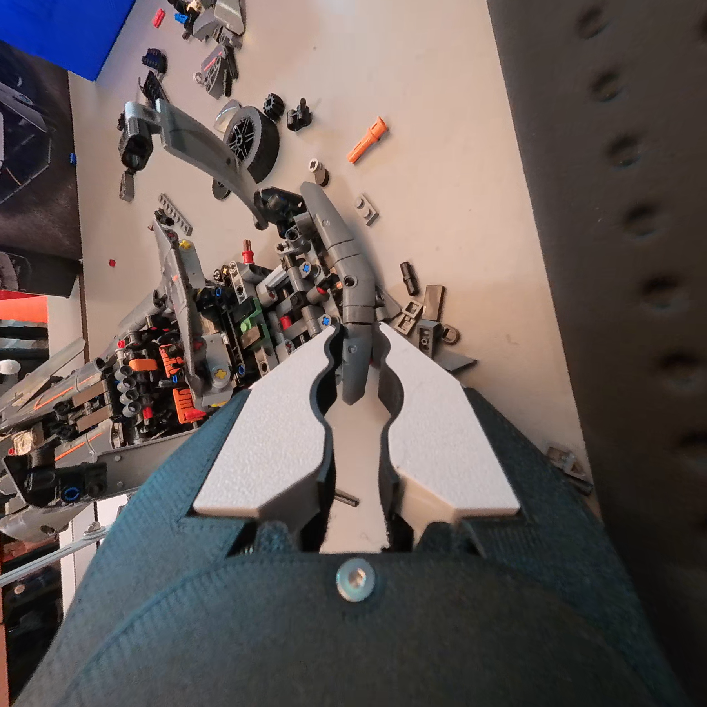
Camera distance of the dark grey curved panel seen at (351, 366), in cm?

Approximately 14.8 centimetres

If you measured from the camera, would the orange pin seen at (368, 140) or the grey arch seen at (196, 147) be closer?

The grey arch

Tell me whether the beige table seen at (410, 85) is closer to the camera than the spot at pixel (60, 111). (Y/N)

Y

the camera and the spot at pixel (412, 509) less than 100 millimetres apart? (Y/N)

Y

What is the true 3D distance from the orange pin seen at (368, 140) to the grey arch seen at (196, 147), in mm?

Approximately 81 millimetres

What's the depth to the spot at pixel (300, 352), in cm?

Approximately 11.2 centimetres

